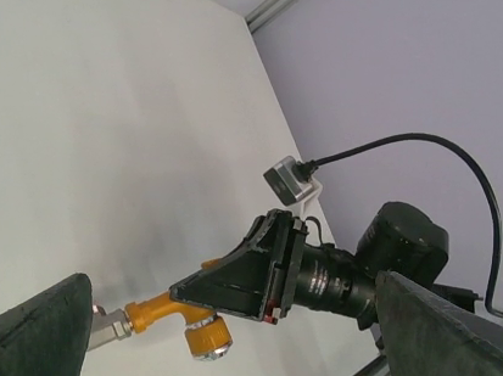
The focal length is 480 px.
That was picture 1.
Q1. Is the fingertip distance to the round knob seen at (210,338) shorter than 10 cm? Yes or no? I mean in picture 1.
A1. No

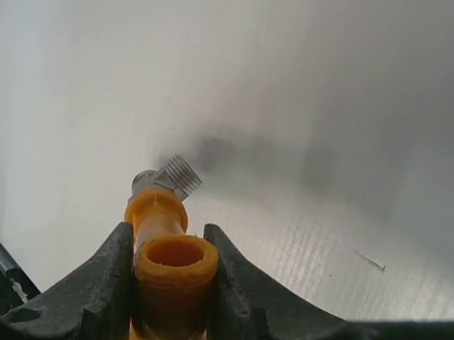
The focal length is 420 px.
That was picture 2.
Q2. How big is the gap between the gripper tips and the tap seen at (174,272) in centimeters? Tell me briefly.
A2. About 4.0 cm straight-line.

